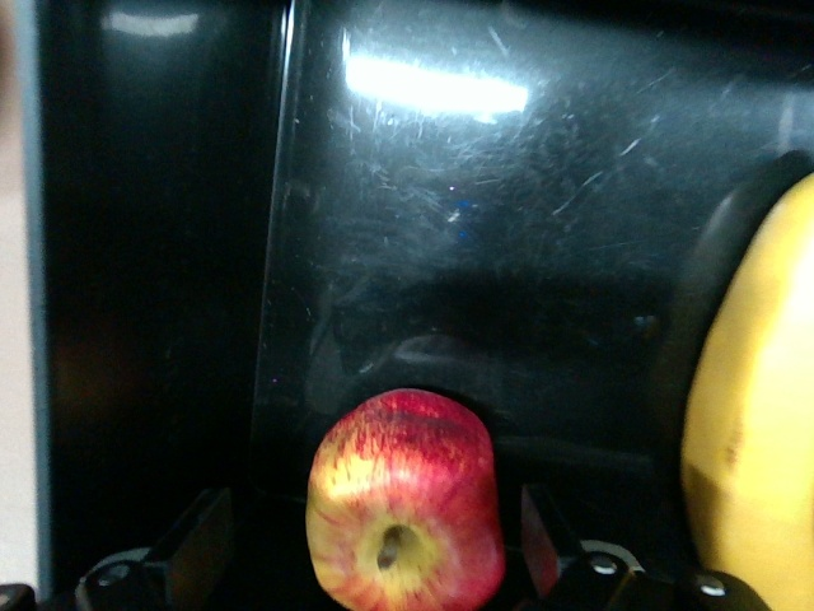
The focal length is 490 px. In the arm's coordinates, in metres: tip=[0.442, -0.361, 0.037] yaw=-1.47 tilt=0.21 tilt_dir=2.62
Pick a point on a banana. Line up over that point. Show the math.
Banana: pixel (747, 448)
Spot straight below the gripper: (380, 497)
Gap right in the image ~ 0.117 m
Gap up in the image ~ 0.018 m
Image right, in the arm's axes = (cos(yaw), sin(yaw)) = (cos(-1.47), sin(-1.47)) = (0.101, -0.995)
Image up, in the arm's axes = (-sin(yaw), cos(yaw)) = (0.995, 0.101)
Move = gap right * image right + gap up * image up = 0.117 * (0.101, -0.995) + 0.018 * (0.995, 0.101) = (0.030, -0.115) m
Goal = tip + move = (0.442, -0.361) + (0.030, -0.115) = (0.472, -0.476) m
Distance to move = sqrt(0.030**2 + (-0.115)**2) = 0.119 m
Lined up already (within 0.02 m)? 0.119 >= 0.02, so no
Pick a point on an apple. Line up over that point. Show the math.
Apple: pixel (405, 537)
Spot straight below the gripper: (380, 497)
Gap right in the image ~ 0.011 m
Gap up in the image ~ -0.005 m
Image right, in the arm's axes = (cos(yaw), sin(yaw)) = (cos(-1.47), sin(-1.47)) = (0.101, -0.995)
Image up, in the arm's axes = (-sin(yaw), cos(yaw)) = (0.995, 0.101)
Move = gap right * image right + gap up * image up = 0.011 * (0.101, -0.995) + (-0.005) * (0.995, 0.101) = (-0.004, -0.011) m
Goal = tip + move = (0.442, -0.361) + (-0.004, -0.011) = (0.438, -0.372) m
Distance to move = sqrt((-0.004)**2 + (-0.011)**2) = 0.012 m
Lined up already (within 0.02 m)? 0.012 < 0.02, so yes
